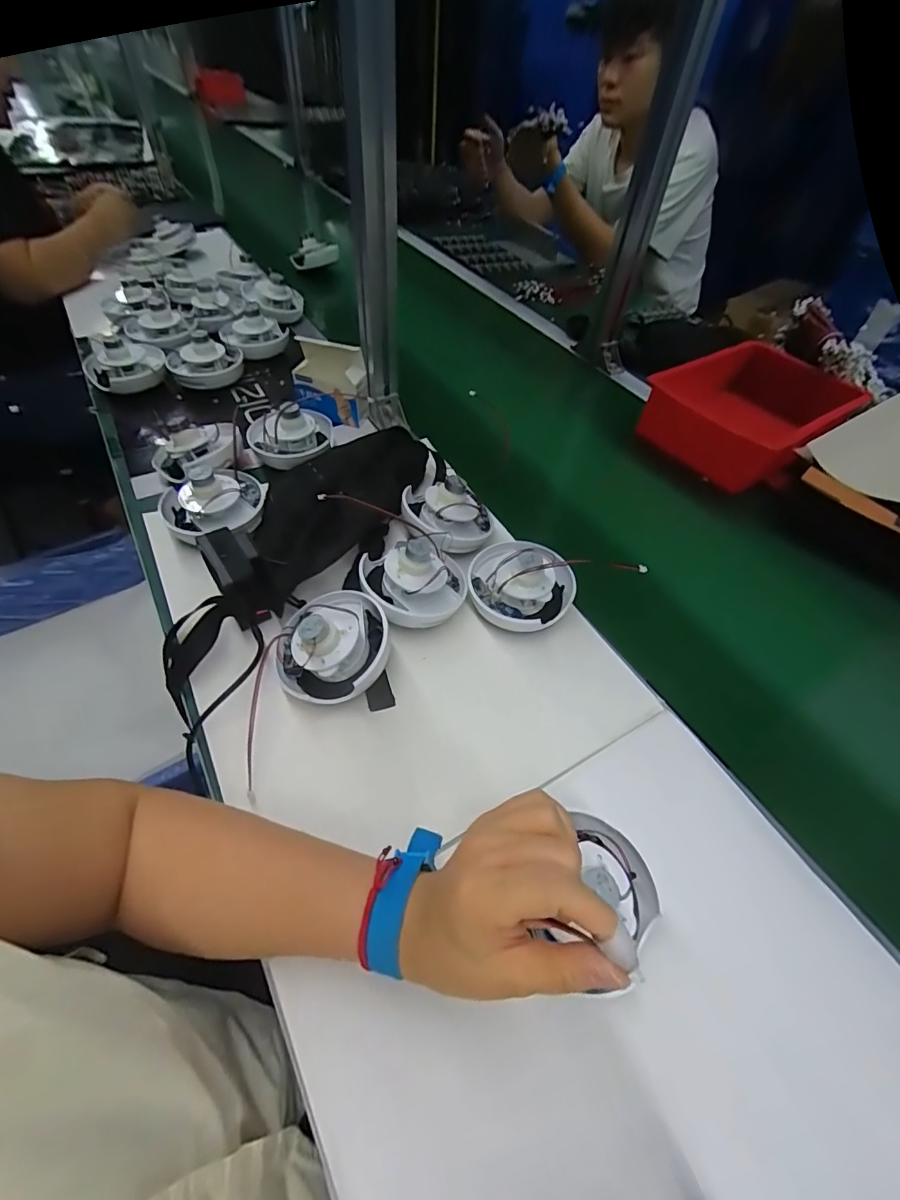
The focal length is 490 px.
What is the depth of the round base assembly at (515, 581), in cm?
49.8
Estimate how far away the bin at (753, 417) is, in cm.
70.7
